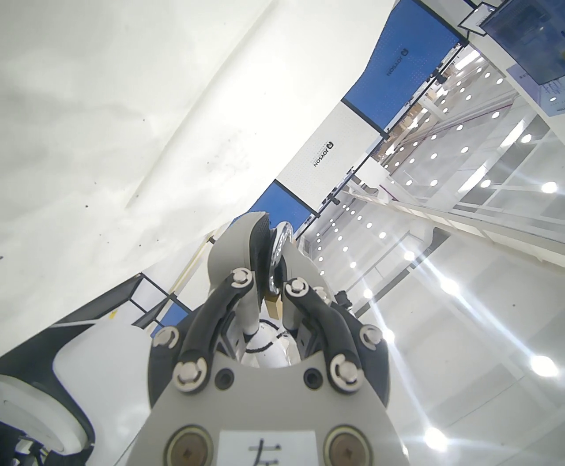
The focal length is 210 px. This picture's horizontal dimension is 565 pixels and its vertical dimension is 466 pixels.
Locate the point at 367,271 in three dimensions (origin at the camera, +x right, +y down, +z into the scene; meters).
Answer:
(3.602, 1.420, 8.087)

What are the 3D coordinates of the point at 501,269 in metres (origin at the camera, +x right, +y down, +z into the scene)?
(6.126, 0.959, 5.273)

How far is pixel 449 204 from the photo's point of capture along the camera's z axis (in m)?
6.410

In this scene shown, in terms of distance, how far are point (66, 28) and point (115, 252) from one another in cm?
20.1

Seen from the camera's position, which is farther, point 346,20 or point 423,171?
point 423,171

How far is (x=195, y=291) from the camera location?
4745 mm

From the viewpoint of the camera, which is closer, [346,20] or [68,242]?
[68,242]

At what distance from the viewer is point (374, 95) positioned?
288.6cm

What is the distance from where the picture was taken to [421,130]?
7792 mm

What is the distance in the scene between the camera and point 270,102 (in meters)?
0.248

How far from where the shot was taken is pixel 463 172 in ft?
20.179

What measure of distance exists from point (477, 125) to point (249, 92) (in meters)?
9.168

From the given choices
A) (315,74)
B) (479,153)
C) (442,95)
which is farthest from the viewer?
(442,95)

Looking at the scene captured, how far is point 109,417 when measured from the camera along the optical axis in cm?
32.9

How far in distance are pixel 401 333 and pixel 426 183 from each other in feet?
17.132

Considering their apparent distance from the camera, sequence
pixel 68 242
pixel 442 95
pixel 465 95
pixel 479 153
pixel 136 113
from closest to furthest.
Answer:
pixel 136 113
pixel 68 242
pixel 479 153
pixel 465 95
pixel 442 95

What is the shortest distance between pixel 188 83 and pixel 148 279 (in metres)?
2.740

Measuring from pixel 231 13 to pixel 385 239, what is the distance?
29.317 feet

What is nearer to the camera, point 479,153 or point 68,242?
point 68,242

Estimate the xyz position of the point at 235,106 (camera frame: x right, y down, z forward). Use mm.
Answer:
(-36, -119, 192)

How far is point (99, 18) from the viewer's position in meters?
0.070

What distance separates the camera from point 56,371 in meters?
0.325

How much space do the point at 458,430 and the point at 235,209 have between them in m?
8.583
